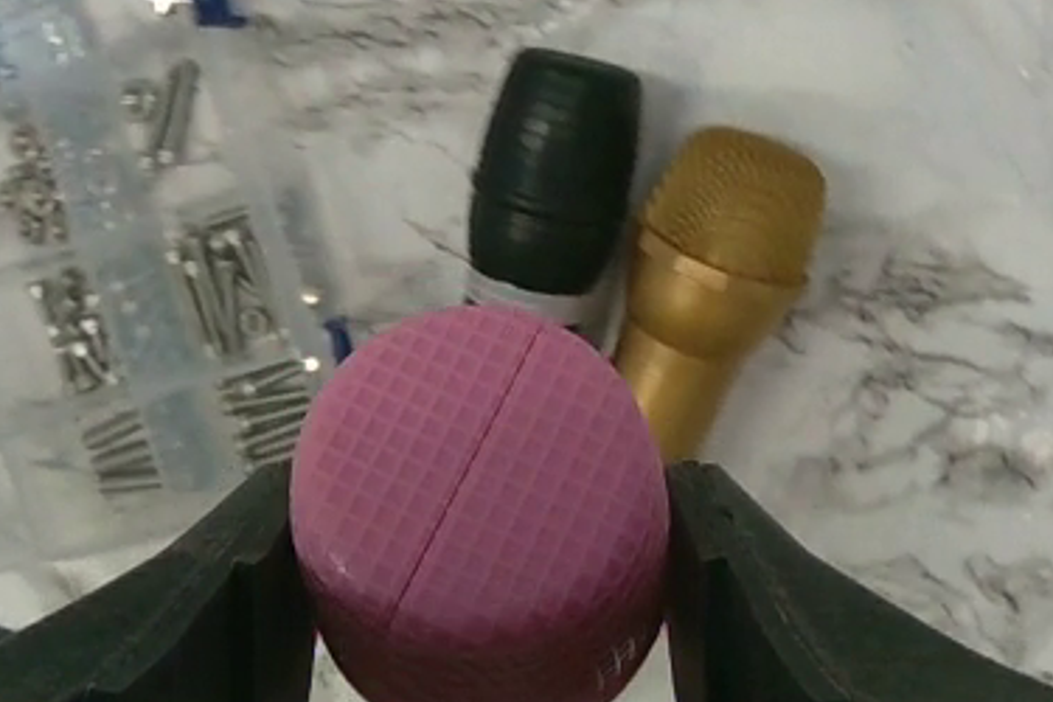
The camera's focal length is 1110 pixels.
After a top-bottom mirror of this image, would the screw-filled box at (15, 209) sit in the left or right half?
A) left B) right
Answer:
A
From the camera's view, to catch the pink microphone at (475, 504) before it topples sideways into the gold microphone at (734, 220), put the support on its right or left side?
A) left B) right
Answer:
B
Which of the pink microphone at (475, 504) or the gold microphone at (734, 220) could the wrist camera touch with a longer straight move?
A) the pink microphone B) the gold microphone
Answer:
B
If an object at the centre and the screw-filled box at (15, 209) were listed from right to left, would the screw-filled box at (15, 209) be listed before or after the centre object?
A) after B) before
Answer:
A
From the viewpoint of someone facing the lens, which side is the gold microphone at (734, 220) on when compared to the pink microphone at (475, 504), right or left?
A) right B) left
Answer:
B
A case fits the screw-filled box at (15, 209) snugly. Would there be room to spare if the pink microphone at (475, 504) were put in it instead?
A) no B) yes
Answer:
B
